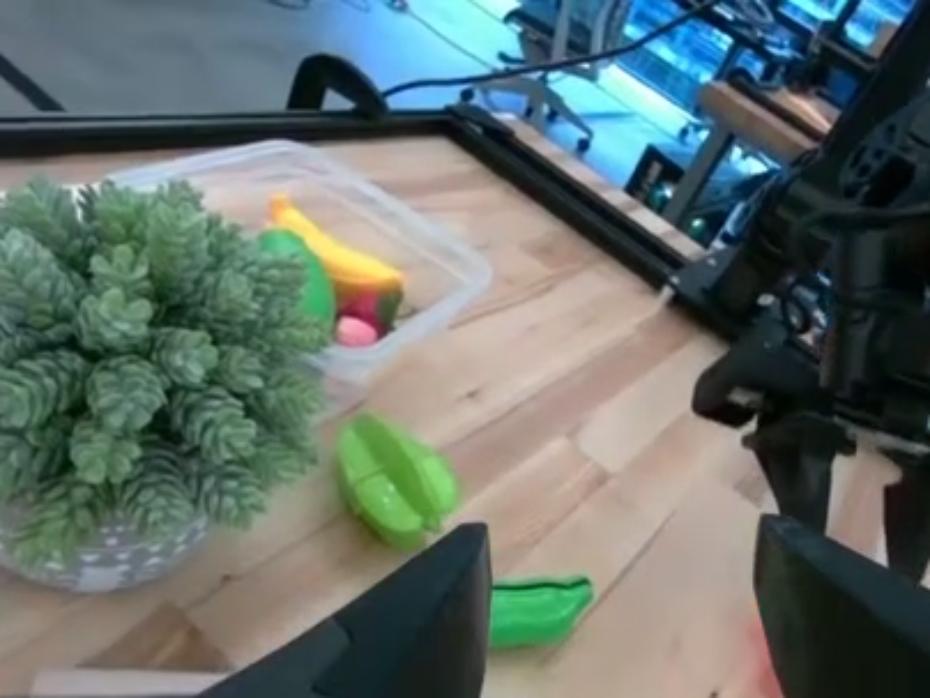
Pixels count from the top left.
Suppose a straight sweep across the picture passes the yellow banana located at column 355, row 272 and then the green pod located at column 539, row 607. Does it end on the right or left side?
right
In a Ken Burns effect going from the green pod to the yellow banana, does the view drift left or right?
left
